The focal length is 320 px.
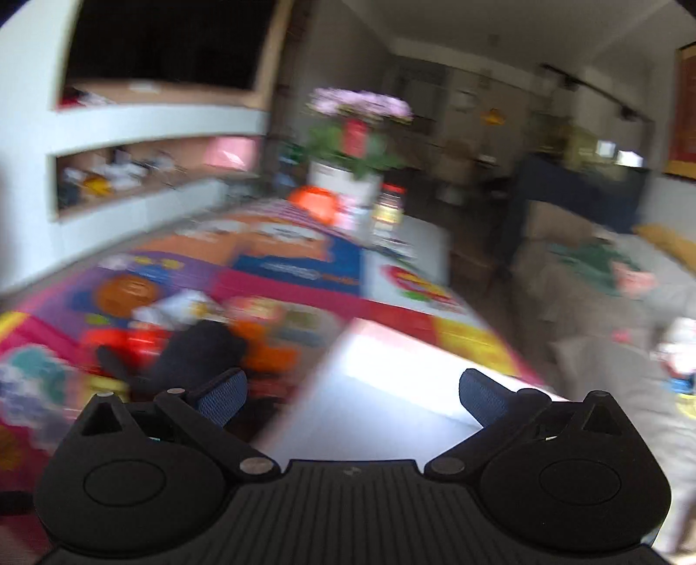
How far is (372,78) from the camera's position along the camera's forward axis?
445.6cm

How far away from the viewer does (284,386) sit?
262 mm

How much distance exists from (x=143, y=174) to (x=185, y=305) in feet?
6.50

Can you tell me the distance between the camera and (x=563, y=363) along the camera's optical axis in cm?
76.2

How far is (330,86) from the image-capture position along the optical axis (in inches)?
135.45

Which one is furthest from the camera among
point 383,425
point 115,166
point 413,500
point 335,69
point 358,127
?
point 335,69

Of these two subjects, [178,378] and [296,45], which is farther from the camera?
[296,45]

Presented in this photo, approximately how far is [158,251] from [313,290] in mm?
229

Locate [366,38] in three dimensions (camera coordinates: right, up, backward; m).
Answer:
(0.208, 3.683, -3.606)

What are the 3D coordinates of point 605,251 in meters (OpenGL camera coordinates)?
(1.151, 0.193, -1.138)

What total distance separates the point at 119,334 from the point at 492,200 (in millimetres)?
4165

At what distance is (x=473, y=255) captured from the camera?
5.800ft

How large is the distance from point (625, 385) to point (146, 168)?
2561mm

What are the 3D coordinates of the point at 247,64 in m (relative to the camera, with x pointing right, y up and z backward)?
(-0.785, 1.721, -1.899)

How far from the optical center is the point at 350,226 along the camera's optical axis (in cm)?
106.2

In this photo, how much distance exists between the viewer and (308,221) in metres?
0.60

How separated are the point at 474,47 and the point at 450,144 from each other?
2361mm

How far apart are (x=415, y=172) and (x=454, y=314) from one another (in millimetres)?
4494

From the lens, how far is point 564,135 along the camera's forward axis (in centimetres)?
173.8

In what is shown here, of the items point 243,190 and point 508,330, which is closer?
point 508,330

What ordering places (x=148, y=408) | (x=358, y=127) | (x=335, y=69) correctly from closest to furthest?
(x=148, y=408) → (x=358, y=127) → (x=335, y=69)

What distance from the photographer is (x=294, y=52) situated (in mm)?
2255

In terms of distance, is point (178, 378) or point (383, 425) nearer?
point (178, 378)
